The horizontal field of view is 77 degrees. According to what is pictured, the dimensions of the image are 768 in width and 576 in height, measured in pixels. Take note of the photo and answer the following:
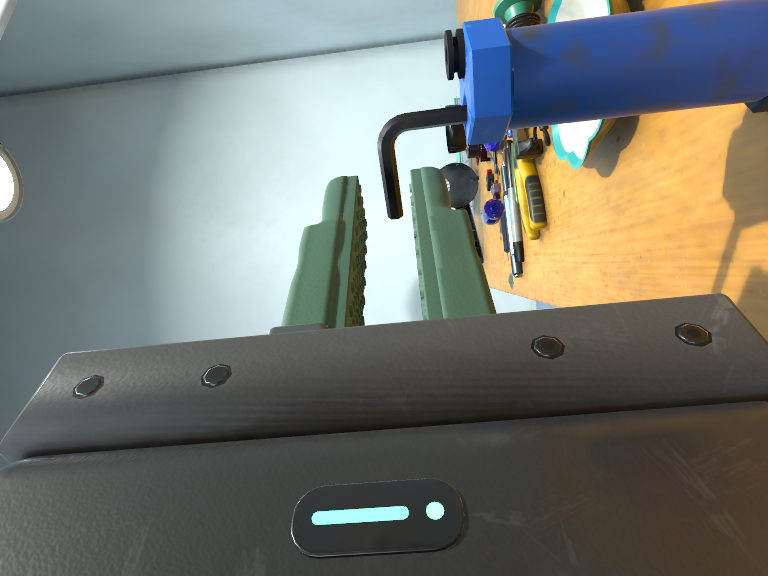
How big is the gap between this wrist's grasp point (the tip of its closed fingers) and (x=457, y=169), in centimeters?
81.3

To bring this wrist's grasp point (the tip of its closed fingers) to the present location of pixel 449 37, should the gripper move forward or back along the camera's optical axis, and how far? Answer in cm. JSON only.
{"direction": "back", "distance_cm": 1.9}

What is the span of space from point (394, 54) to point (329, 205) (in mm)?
1256

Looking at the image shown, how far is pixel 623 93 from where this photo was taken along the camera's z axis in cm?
13.9

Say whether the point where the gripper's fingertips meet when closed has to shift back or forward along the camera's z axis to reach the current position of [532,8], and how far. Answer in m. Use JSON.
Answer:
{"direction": "forward", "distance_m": 0.235}

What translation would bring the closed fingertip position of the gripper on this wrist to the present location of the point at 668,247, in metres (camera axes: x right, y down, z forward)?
(0.136, 0.010, 0.071)

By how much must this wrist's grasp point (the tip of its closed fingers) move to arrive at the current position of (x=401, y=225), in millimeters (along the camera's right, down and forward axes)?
(45, -135, 1109)

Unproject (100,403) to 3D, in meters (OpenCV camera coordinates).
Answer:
(-0.043, 0.017, 0.073)

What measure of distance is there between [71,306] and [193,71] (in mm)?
734

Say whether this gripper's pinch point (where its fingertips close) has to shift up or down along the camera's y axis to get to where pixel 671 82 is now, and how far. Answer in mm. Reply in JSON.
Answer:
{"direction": "up", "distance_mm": 29}

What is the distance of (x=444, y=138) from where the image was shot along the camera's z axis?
1252mm

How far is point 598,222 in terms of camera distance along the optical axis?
0.32m

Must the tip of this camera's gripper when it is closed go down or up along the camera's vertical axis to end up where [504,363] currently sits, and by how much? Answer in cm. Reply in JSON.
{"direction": "down", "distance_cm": 4.1}

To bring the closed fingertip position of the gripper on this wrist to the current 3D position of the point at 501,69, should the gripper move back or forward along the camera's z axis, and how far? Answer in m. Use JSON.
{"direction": "back", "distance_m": 0.026}

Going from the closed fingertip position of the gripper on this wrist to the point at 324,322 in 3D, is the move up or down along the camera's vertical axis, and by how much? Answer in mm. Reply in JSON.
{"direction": "down", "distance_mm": 37}

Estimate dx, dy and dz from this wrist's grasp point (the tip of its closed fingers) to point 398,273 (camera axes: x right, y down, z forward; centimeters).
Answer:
(3.7, -0.9, 111.4)

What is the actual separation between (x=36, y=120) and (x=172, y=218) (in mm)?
473

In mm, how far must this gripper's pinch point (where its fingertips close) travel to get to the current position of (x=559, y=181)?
281

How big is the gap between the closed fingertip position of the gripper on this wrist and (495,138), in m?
0.04

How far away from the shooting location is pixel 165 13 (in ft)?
3.36
